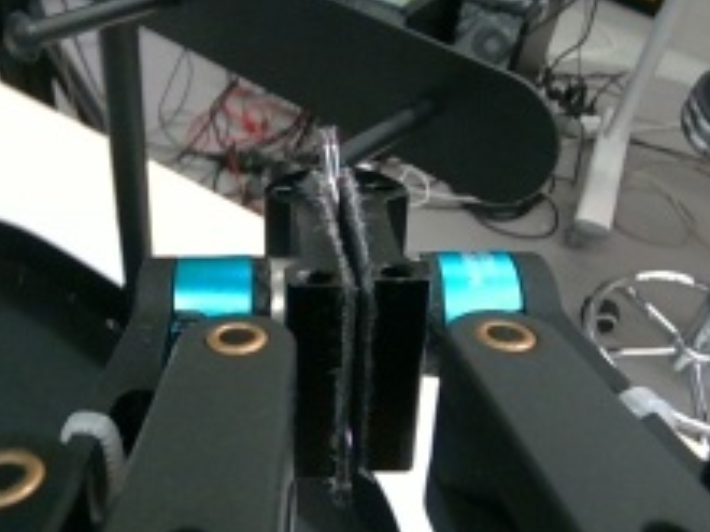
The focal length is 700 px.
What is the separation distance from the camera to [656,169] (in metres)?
1.740

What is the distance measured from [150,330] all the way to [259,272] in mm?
17

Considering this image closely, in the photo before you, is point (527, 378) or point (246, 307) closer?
point (527, 378)

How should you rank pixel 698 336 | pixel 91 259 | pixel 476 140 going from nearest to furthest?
pixel 476 140, pixel 91 259, pixel 698 336

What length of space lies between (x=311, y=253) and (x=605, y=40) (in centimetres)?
228.4

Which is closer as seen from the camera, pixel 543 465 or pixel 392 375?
pixel 543 465

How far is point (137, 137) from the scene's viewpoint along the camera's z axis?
0.211m

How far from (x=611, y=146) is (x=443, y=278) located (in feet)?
5.561

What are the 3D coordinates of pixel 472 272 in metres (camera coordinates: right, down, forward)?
(0.015, 0.001, 0.097)

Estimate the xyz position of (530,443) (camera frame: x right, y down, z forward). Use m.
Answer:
(0.015, 0.015, 0.062)

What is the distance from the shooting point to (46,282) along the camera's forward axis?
304mm

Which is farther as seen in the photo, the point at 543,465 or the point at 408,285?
the point at 408,285

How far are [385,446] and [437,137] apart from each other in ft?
0.212

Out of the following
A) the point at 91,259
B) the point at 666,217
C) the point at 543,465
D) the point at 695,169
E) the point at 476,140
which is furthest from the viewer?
the point at 695,169

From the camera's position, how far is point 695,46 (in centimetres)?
156.9

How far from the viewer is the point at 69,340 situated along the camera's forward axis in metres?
0.292

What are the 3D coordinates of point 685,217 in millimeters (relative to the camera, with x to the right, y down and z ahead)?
(707, -104, 1604)

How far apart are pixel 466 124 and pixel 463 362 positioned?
7.1cm

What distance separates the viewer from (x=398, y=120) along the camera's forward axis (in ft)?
0.443

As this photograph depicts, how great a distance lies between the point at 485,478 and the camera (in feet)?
0.227

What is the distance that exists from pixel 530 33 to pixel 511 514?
1588mm

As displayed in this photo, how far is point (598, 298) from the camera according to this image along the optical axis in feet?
4.022

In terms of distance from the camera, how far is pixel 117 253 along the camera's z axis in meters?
0.343
